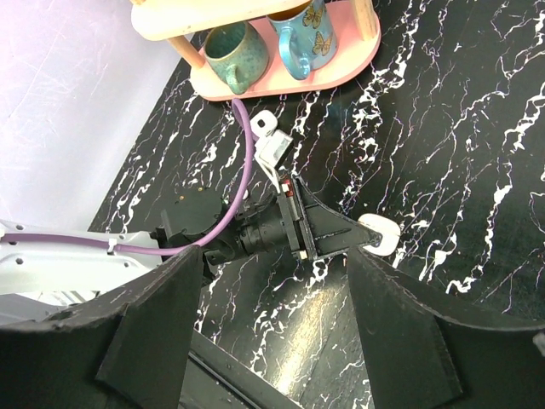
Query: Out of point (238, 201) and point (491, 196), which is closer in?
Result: Point (238, 201).
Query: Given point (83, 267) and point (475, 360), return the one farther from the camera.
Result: Point (83, 267).
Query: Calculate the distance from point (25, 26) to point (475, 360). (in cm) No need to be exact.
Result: Roughly 79 cm.
